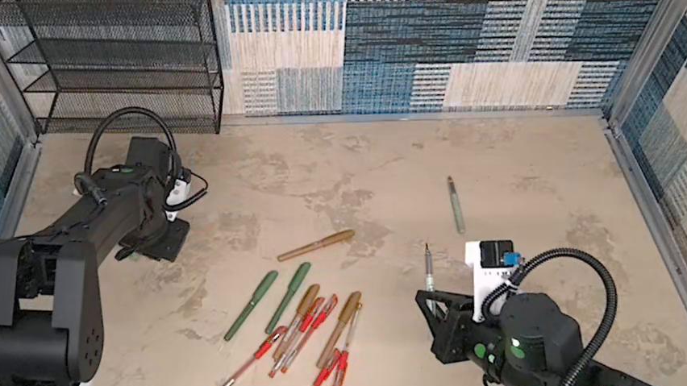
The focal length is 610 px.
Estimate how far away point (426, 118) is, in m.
1.26
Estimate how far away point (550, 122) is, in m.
1.23
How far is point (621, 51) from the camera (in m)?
1.15
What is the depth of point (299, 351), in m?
0.92
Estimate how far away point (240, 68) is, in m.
1.18
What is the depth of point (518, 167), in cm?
115.5
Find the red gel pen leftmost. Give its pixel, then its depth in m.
(261, 351), 0.922 m
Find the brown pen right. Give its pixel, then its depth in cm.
(345, 318), 95.1 cm
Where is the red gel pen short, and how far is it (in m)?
(343, 365), 0.906 m
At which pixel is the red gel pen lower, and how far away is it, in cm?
(326, 368), 90.4 cm
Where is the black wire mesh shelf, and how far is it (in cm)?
(96, 42), 111.1 cm
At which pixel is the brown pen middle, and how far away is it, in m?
(304, 306), 0.958 m
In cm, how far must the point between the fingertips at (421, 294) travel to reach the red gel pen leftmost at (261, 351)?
27.8
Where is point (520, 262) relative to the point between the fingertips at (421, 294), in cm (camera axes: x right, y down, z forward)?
8.6, -5.7, -11.5
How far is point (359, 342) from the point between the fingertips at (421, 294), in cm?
19.4
